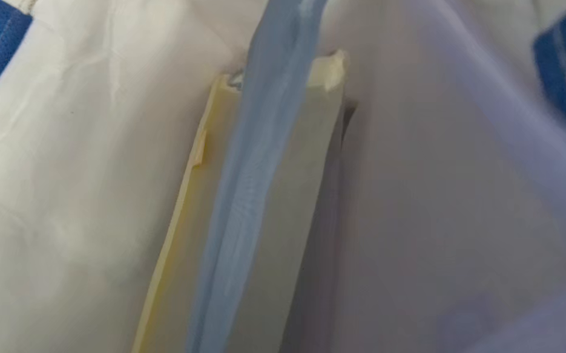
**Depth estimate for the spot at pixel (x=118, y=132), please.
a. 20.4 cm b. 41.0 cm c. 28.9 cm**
a

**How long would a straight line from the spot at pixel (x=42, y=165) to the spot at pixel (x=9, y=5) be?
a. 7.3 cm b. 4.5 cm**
a

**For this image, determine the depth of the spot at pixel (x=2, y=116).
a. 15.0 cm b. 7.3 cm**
a

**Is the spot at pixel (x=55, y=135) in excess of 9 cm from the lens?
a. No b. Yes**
b

